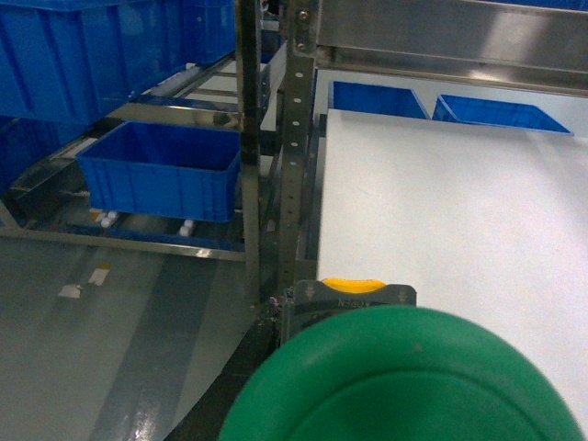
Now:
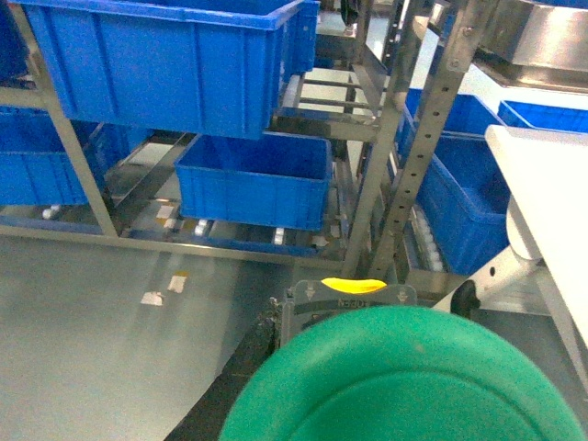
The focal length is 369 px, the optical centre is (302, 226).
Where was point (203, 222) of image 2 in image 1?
[113, 214]
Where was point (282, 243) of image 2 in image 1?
[189, 234]
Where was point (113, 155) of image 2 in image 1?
[39, 149]
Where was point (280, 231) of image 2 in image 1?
[189, 223]
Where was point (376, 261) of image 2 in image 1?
[281, 253]
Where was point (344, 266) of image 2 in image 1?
[246, 258]
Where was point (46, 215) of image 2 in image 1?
out of view
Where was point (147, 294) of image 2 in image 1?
[66, 287]
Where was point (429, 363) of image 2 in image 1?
on the gripper
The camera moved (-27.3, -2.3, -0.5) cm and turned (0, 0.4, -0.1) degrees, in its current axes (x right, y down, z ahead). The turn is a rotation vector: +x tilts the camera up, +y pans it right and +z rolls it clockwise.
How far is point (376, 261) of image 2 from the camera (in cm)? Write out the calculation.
In image 1: (281, 253)
Lens distortion: small
Without the rotation = (281, 253) rotated by (0, -0.4, 0.1) degrees = (278, 253)
Disparity in x = 278 - 376 = -98 px
Pixels from centre = 278 - 302 = -24 px
Depth = (focal length · move right - pixels from centre · move ahead) / disparity = (369 · (-27.3) - (-24) · (-0.5)) / (-98) = (-10073.7 - 12) / (-98) = -10085.7 / (-98) = 102.9 cm
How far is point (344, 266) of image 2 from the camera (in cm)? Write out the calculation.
In image 1: (246, 258)
Lens distortion: small
Without the rotation = (246, 258) rotated by (0, -0.4, 0.1) degrees = (243, 258)
Disparity in x = 243 - 344 = -101 px
Pixels from centre = 243 - 302 = -59 px
Depth = (focal length · move right - pixels from centre · move ahead) / disparity = (369 · (-27.3) - (-59) · (-0.5)) / (-101) = (-10073.7 - 29.5) / (-101) = -10103.2 / (-101) = 100.0 cm
